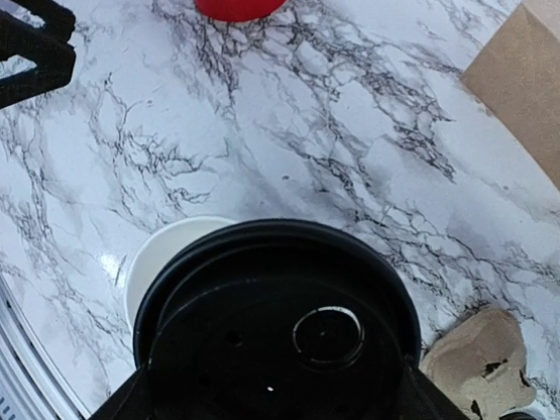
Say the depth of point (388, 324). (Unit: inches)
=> Its depth is about 3.3 in.
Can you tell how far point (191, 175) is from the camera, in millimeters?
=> 282 mm or so.
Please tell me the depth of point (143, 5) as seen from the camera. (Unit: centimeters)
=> That's 31.7 cm.
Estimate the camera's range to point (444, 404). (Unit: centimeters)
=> Its depth is about 6.8 cm.
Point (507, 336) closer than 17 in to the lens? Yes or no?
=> Yes.
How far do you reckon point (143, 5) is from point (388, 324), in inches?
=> About 15.3 in, straight-line.
